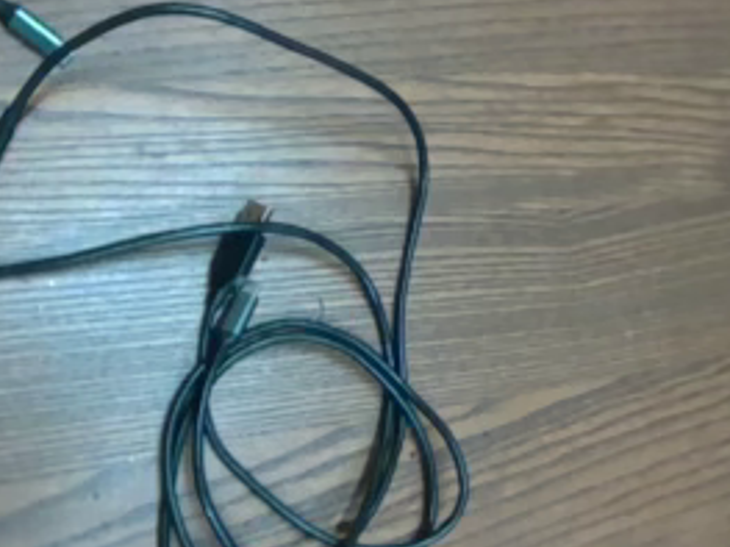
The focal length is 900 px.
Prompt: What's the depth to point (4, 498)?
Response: 36.2 cm

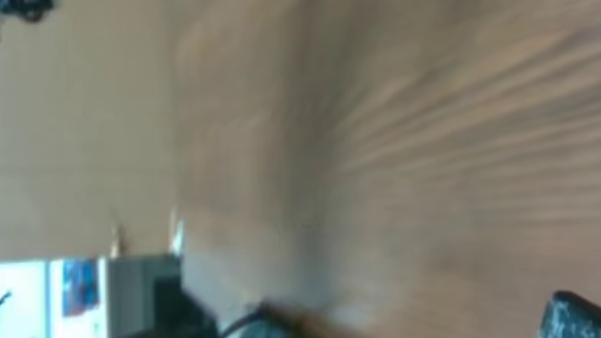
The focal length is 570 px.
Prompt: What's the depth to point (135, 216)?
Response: 97.9 cm

